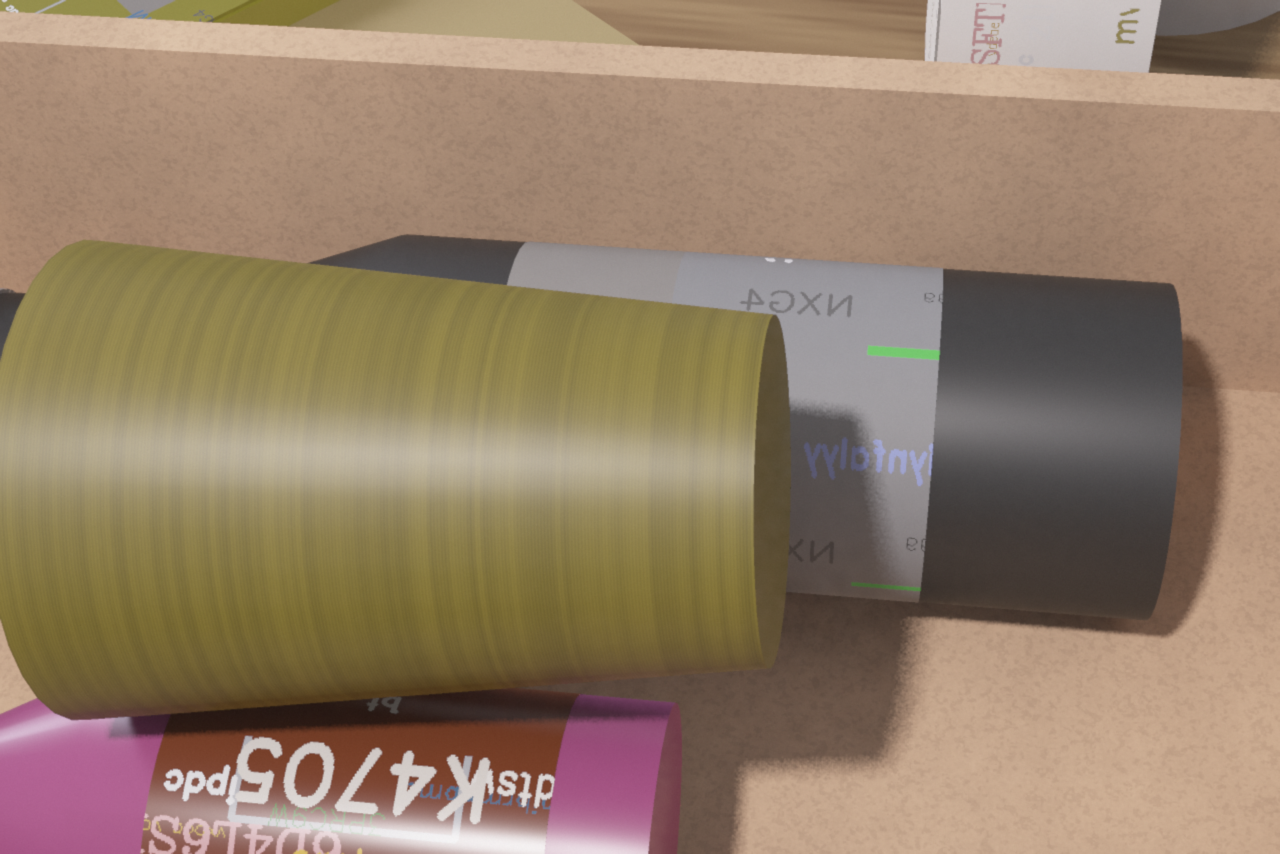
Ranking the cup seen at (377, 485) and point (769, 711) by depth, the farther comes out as point (769, 711).
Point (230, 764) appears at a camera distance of 32 centimeters.
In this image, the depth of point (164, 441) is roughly 29 centimeters.
